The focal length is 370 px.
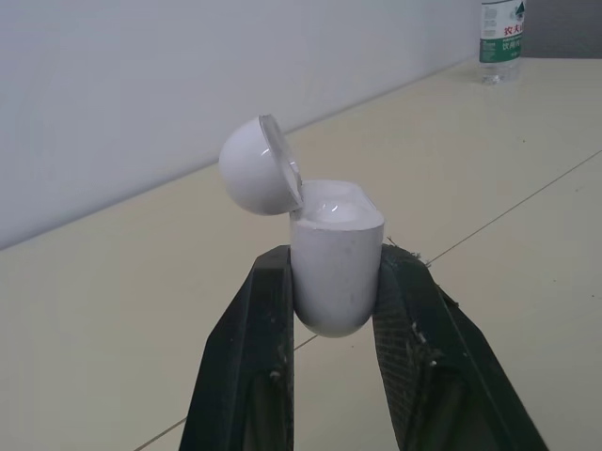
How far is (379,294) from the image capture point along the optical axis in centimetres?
8.2

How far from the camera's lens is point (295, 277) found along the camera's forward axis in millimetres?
82

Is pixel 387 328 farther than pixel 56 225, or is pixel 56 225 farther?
pixel 56 225

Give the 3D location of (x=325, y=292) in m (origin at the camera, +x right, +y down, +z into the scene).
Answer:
(0.005, 0.014, 0.079)

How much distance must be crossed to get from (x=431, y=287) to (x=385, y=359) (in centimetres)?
1.9

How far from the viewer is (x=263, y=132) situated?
0.074m

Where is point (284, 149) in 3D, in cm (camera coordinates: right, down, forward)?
(-0.4, -1.7, 8.3)

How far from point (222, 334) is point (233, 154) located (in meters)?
0.035

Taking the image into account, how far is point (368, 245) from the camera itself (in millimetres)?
77

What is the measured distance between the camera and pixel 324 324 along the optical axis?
0.267ft

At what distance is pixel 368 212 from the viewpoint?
8.1 centimetres

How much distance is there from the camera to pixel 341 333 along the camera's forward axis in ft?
0.270

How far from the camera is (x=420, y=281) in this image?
0.073m

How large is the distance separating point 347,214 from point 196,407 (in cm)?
4.6

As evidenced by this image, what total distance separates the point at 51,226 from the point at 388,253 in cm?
62.9

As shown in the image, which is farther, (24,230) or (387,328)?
(24,230)

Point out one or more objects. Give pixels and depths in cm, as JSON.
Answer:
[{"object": "case", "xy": [334, 292], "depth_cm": 7.8}]

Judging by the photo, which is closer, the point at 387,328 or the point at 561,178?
the point at 387,328
